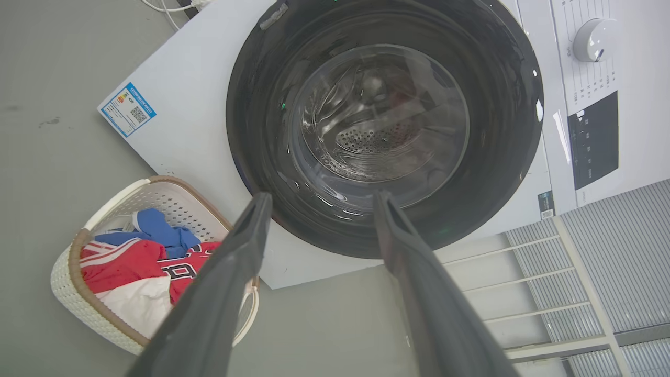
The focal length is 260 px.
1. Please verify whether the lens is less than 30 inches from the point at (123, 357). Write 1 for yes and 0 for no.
1
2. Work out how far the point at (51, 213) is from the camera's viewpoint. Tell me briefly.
Somewhere near 15.8 inches.
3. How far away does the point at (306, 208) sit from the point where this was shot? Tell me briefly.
It's 20.0 inches away.
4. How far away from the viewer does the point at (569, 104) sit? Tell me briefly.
Estimated at 15.5 inches.
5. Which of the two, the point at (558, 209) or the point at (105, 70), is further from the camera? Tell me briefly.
It's the point at (105, 70).
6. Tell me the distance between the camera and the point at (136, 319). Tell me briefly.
The depth is 14.6 inches.
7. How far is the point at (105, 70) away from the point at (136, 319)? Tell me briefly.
About 22.0 inches apart.
